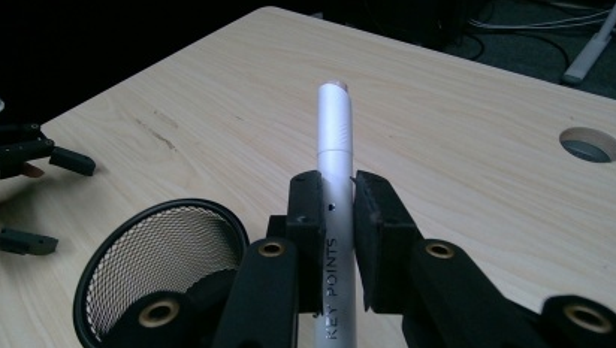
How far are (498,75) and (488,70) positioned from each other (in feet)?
0.047

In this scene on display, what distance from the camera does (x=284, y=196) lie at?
31.3 cm

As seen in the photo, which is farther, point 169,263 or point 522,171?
point 522,171

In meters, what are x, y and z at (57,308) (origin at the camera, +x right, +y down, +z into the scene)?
(-0.206, 0.111, 0.263)

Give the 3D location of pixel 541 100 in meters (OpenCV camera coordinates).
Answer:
(0.261, -0.082, 0.363)

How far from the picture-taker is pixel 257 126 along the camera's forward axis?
38.6cm

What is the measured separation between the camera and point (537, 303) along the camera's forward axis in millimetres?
226

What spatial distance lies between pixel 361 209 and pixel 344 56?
420 millimetres

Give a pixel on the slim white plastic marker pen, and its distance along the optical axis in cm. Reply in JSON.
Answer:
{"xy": [335, 144], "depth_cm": 11.1}

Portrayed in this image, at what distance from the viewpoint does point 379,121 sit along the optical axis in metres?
0.369

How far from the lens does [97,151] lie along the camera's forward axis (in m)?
0.388

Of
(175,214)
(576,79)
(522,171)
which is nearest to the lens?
(175,214)

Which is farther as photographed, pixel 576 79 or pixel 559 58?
pixel 559 58

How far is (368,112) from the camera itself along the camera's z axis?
15.00 inches

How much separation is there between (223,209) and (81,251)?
204 millimetres

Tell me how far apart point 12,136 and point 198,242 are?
25.2cm

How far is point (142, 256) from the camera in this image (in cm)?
19.8

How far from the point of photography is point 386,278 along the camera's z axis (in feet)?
0.250
